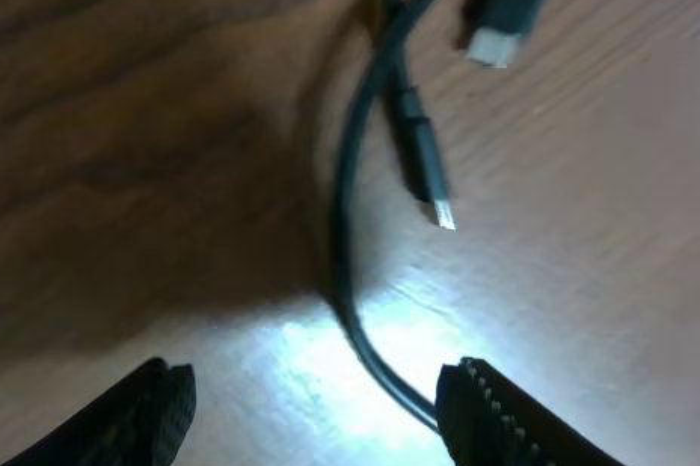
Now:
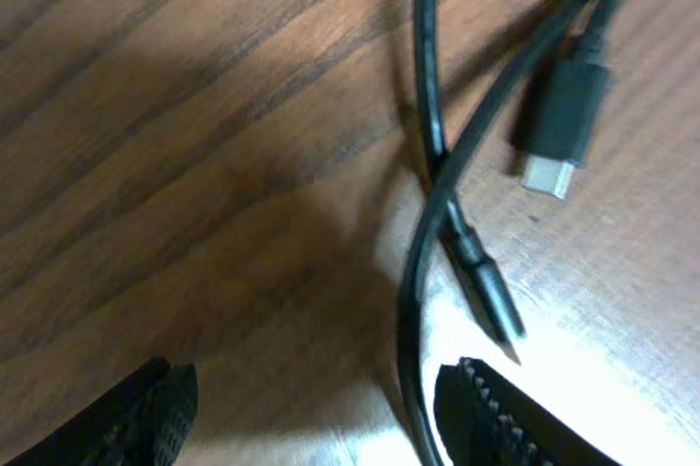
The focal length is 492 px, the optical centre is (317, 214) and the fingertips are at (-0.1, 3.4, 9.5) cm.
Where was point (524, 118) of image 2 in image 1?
out of view
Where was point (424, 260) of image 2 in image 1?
[364, 117]
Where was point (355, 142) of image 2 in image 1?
out of view
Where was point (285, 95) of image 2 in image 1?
out of view
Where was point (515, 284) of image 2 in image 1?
[445, 153]
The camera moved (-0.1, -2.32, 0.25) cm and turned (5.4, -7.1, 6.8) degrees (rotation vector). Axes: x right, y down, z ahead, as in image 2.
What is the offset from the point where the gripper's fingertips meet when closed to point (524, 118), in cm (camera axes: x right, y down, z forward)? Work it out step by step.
Match in image 1: out of view, so can't triangulate
Depth ≈ 10.7 cm
Right of the camera = (x − centre x) × depth / focal length = (524 − 317) × 10.7 / 492 = 4.5 cm
Down from the camera = (y − centre y) × depth / focal length = (118 − 214) × 10.7 / 492 = -2.1 cm
From the fingertips = (right, down, depth) − fingertips = (4.5, -2.1, 10.7) − (-0.1, 3.4, 9.5) = (4.6, -5.5, 1.2) cm
Would the fingertips close on that exact spot? no
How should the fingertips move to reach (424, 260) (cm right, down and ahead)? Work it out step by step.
Match in image 1: (364, 117)
Lens distortion: small
Without the rotation = (364, 117) rotated by (-5.4, 7.1, -6.8) degrees = (416, 155)
Parallax in y = 155 − 260 = -105 px
Pixels from centre = 155 − 214 = -59 px
Depth = (focal length × move down − pixels from centre × move ahead) / parallax = (492 × (-2.32) − (-59) × 0.25) / (-105) = (-1141.44 − (-14.75)) / (-105) = -1126.69 / (-105) = 10.7 cm
Right of the camera = (x − centre x) × depth / focal length = (424 − 317) × 10.7 / 492 = 2.3 cm
Down from the camera = (y − centre y) × depth / focal length = (260 − 214) × 10.7 / 492 = 1.0 cm
From the fingertips = (right, down, depth) − fingertips = (2.3, 1.0, 10.7) − (-0.1, 3.4, 9.5) = (2.4, -2.4, 1.2) cm
Would the fingertips close on that exact spot? no
